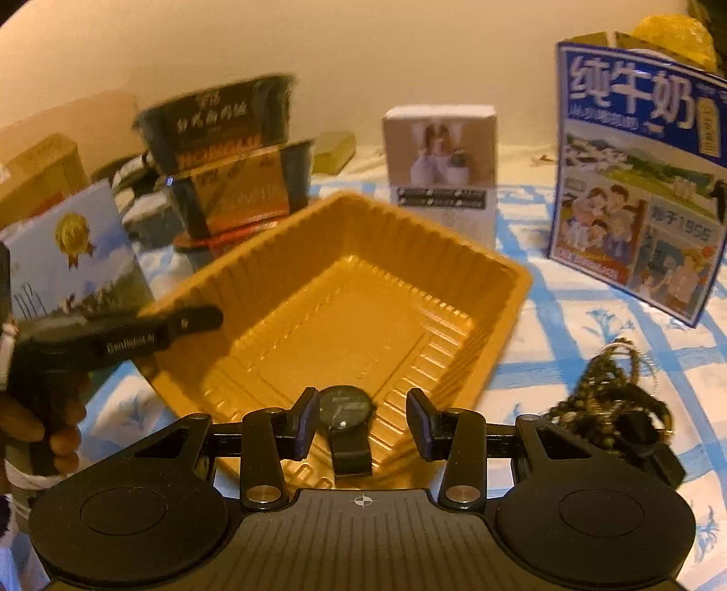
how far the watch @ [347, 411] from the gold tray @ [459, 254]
~0.180 m
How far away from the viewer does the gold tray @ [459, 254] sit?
~0.306 m
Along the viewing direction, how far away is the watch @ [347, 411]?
~0.218 m
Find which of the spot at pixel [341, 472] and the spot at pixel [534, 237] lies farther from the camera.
the spot at pixel [534, 237]
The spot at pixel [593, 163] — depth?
~0.288 m
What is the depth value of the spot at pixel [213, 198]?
~0.347 m
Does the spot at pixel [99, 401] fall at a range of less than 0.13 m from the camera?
no
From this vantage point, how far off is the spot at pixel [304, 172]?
~0.387 m
